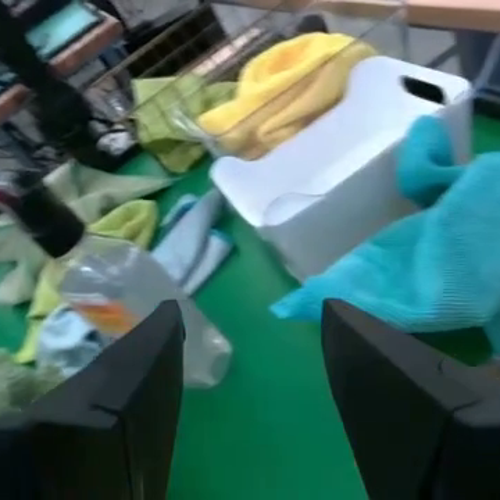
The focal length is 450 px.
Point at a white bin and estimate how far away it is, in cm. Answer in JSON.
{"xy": [315, 195], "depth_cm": 33.1}
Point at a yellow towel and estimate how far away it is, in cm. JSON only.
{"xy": [295, 77], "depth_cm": 44.1}
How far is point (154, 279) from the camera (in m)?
0.304
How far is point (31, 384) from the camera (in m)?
0.298
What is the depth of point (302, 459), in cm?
29.4
